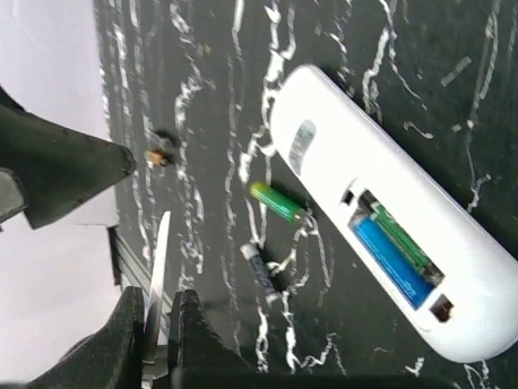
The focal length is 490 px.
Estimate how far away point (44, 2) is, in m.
0.566
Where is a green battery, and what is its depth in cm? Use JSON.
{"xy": [266, 195], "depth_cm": 28.0}
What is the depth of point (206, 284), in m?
0.421
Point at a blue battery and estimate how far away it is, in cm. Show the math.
Position in the image: (412, 285)
Endpoints: (361, 220), (425, 300)
Span in the image = √((425 − 361)² + (300 − 220)²) = 102 px
Physical span ≈ 3.8 cm
Depth = focal length × physical span ÷ span in the image = 490 × 3.8 ÷ 102 = 18.3 cm
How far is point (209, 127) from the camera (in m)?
0.350
